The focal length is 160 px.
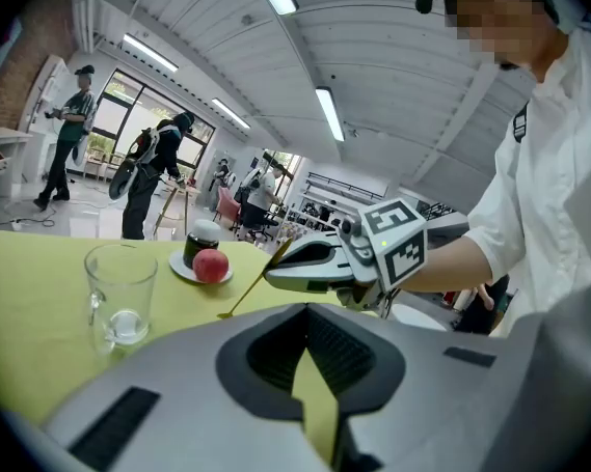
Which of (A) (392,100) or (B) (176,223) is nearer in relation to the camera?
(A) (392,100)

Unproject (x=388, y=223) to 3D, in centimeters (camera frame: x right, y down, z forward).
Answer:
(10.0, -1.3, 15.3)

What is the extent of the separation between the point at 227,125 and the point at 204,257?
17.808ft

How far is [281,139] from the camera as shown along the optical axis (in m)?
3.92

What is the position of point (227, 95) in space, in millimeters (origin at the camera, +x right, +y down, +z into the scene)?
(-1401, -2796, 2371)

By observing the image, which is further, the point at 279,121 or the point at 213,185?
the point at 213,185

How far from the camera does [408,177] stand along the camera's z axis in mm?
2946

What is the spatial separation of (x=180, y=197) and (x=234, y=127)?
269.8 centimetres

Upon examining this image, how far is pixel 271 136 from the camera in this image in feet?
12.30

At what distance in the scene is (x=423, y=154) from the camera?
201.4 centimetres

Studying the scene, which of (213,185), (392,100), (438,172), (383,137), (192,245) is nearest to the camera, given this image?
(192,245)

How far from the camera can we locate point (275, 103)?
2.47 m

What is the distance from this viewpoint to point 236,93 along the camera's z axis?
238.1cm

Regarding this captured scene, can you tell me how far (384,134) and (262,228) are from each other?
10.498 ft

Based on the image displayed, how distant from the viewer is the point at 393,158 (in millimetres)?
2628

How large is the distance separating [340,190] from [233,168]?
3.37 metres

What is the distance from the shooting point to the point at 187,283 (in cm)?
27.2

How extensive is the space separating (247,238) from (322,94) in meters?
2.91

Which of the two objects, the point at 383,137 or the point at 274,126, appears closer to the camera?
the point at 383,137

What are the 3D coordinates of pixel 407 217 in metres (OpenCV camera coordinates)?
(0.118, -0.019, 0.143)

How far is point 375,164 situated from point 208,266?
398.8 cm

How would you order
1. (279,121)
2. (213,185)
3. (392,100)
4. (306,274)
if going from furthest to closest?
(213,185) > (279,121) > (392,100) > (306,274)

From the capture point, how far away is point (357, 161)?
11.398ft
